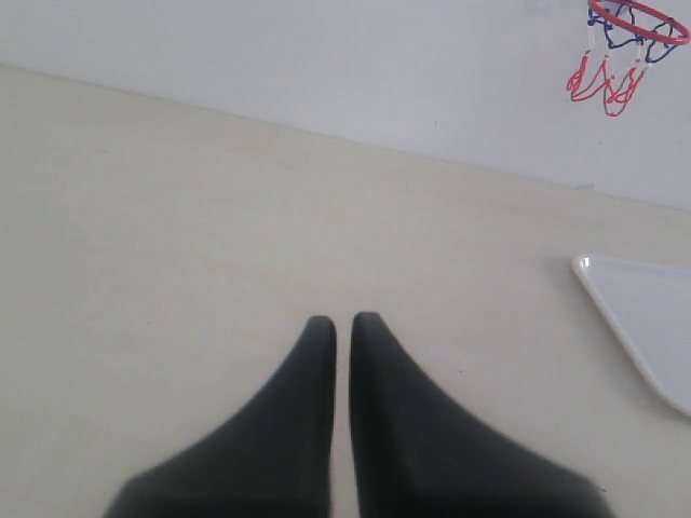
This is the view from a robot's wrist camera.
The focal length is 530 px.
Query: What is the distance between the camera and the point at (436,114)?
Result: 68.5 cm
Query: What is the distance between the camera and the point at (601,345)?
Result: 44.6 cm
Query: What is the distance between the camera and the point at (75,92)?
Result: 65.6 cm
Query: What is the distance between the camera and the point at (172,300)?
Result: 38.7 cm
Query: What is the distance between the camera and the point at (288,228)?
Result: 49.5 cm
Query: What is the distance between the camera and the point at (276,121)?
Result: 70.5 cm
